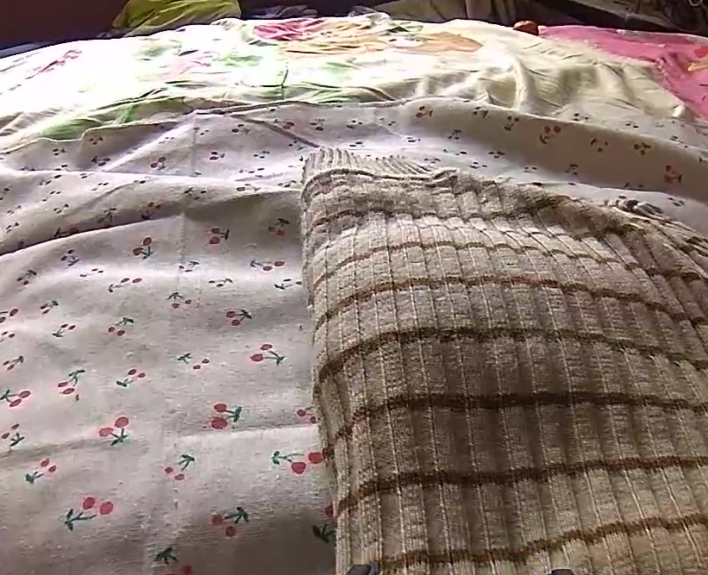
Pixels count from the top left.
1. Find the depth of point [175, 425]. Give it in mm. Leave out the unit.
245
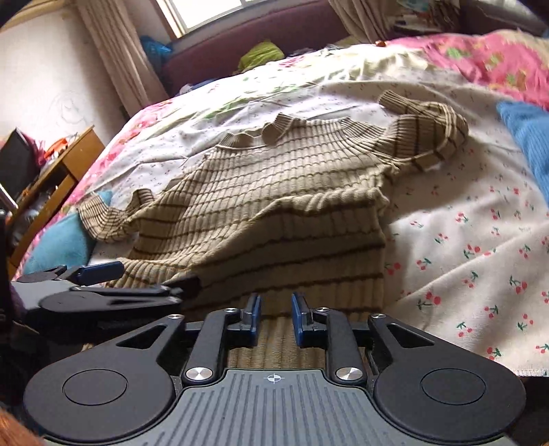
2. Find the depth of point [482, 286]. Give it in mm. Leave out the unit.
142
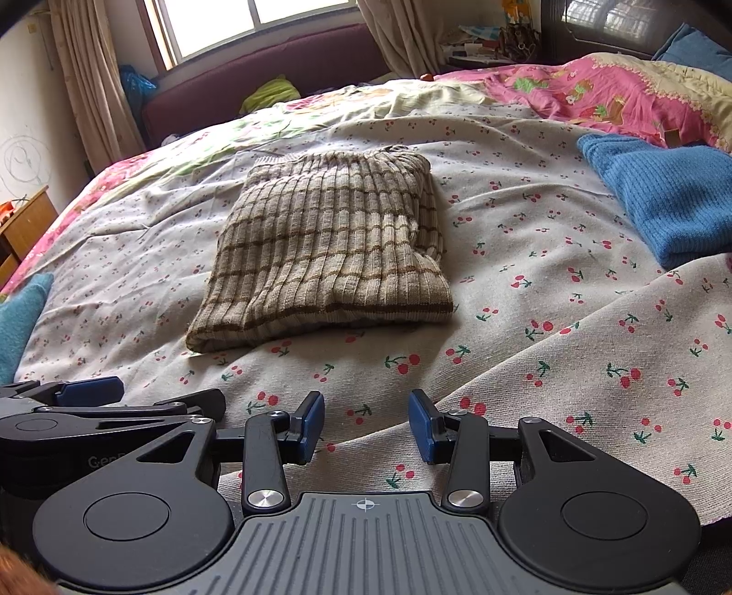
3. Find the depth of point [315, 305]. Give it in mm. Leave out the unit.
203
